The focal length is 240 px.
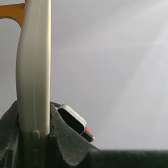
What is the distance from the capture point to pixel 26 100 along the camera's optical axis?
0.292ft

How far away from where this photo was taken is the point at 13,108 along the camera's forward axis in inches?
5.04

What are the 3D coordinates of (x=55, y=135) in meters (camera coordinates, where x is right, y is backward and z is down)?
(-0.011, -0.092, 0.020)

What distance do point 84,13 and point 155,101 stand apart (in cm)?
38.3

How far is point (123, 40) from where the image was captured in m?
0.86

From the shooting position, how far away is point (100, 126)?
78.4cm

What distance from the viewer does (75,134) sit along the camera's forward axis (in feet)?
0.31

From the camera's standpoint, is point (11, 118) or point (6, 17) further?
point (6, 17)

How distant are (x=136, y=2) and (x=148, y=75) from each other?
27.3 centimetres

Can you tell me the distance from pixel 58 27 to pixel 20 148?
2.501 feet

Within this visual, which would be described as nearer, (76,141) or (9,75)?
(76,141)

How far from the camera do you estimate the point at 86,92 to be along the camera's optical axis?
79.9cm

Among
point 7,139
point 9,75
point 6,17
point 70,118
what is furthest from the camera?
point 9,75

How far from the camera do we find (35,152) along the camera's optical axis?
0.10 m

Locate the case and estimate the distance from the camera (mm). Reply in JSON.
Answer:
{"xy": [33, 55], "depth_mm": 86}

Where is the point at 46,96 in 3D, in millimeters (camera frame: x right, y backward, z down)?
(-14, -90, 5)

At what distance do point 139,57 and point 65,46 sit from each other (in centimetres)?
25.5

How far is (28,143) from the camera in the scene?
96mm
